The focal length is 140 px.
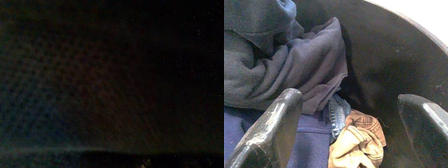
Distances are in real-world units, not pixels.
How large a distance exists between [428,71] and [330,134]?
140mm

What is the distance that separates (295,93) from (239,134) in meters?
0.07

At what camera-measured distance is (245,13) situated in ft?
0.33

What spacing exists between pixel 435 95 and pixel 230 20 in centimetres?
21.1

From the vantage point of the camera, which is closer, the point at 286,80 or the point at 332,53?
the point at 286,80

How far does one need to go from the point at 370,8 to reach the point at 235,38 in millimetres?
149

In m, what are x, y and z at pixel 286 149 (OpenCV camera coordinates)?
(-0.026, 0.033, 0.071)

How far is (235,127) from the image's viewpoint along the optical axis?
0.12 meters

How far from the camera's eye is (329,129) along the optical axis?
0.17m

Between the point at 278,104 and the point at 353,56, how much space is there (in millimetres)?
182

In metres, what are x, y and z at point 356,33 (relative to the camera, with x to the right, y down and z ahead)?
(0.027, -0.074, 0.208)

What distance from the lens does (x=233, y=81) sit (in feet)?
0.34

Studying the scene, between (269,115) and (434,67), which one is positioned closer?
(269,115)

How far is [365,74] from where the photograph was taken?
0.25 m

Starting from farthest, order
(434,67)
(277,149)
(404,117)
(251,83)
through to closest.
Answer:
(434,67) > (251,83) > (404,117) > (277,149)

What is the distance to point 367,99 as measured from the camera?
0.27 meters

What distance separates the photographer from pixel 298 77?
142 millimetres

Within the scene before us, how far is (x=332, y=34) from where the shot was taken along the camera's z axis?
0.17 m

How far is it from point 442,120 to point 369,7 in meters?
0.16

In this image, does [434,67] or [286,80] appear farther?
[434,67]

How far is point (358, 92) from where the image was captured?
0.27 m

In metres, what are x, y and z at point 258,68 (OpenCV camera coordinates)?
(-0.066, -0.013, 0.118)

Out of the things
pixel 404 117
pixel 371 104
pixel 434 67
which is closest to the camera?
pixel 404 117
